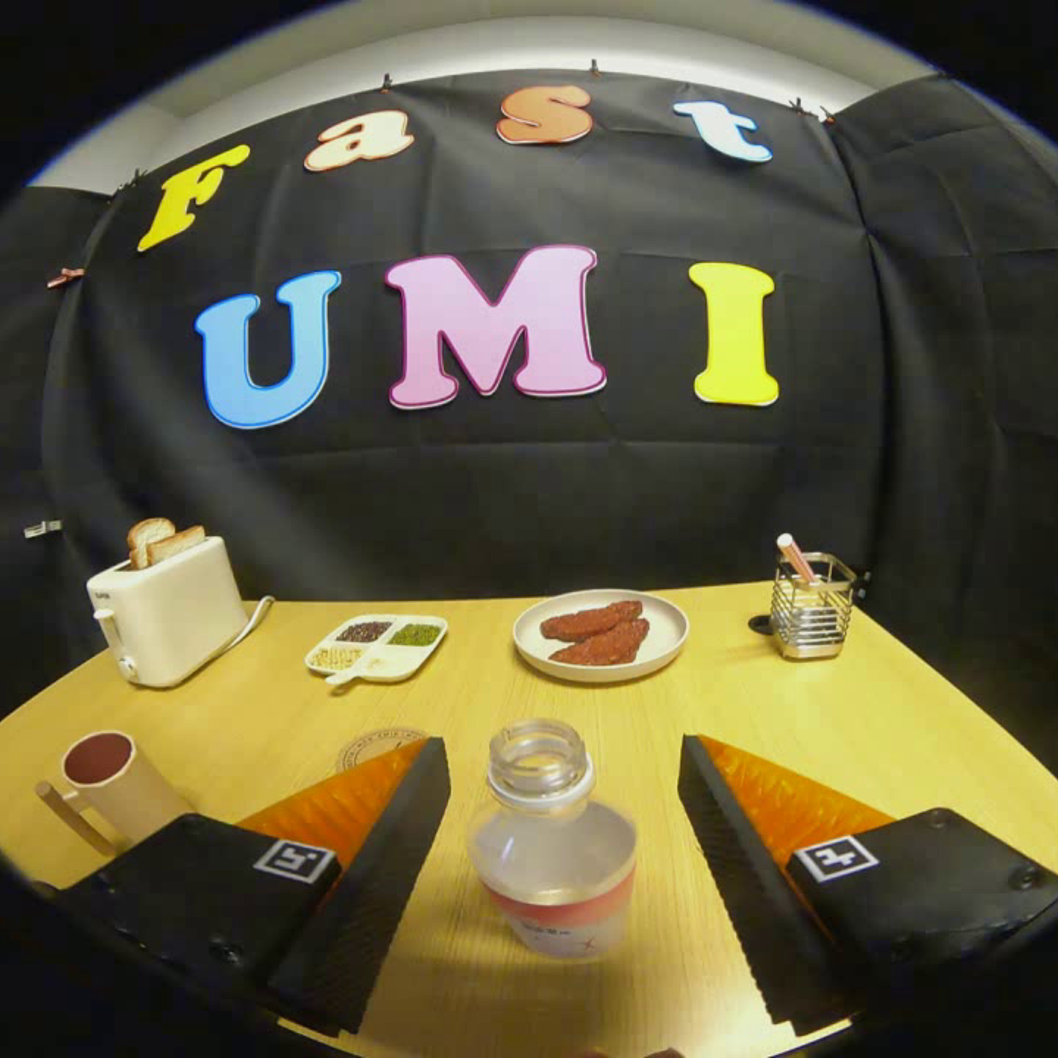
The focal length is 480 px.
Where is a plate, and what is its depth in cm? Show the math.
Position in the image: (661, 614)
Endpoints: (513, 636), (686, 636)
Size in the image = 686 - 513 = 173 px
Physical size ≈ 20.0 cm
Distance from the camera = focal length · physical size / size in the image = 480 · 20.0 / 173 = 55.5 cm
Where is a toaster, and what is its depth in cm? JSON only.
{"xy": [166, 607], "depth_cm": 42.2}
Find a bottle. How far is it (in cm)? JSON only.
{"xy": [551, 839], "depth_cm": 13.3}
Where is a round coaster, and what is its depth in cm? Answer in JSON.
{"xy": [381, 739], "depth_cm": 36.3}
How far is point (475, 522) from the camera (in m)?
0.775
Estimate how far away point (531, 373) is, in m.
0.712
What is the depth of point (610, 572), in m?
0.811
